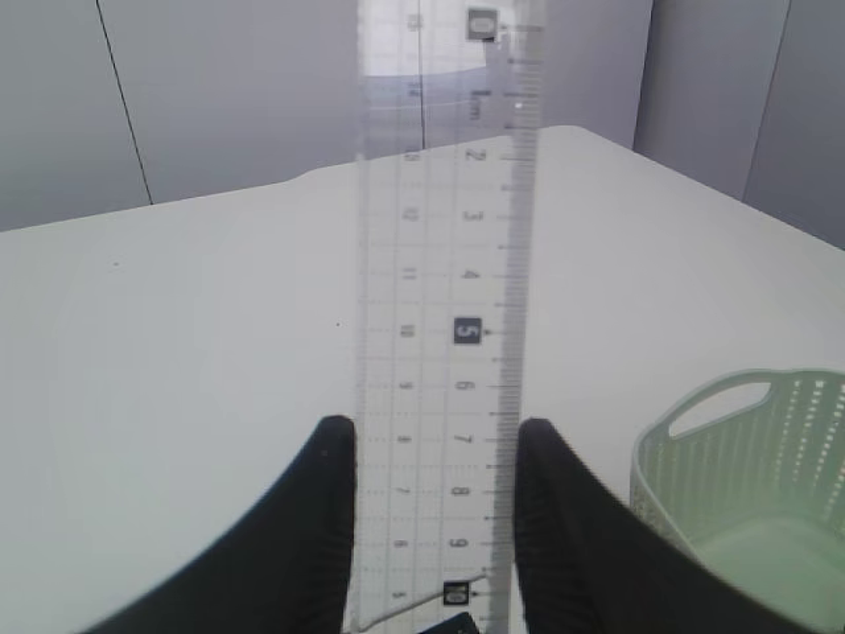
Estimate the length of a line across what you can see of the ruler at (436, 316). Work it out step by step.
Physical size ≈ 2.8 cm
Opposite edges: (359, 315), (524, 318)
Size in the image = √((524 − 359)² + (318 − 315)²) = 165 px
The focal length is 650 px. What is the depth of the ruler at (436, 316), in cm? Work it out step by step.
Distance from the camera = focal length × physical size / size in the image = 650 × 2.8 / 165 = 11.0 cm
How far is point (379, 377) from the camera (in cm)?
11.0
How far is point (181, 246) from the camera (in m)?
0.67
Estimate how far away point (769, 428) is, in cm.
34.3
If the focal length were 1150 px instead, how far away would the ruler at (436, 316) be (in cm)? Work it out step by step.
Distance from the camera = focal length × physical size / size in the image = 1150 × 2.8 / 165 = 19.5 cm
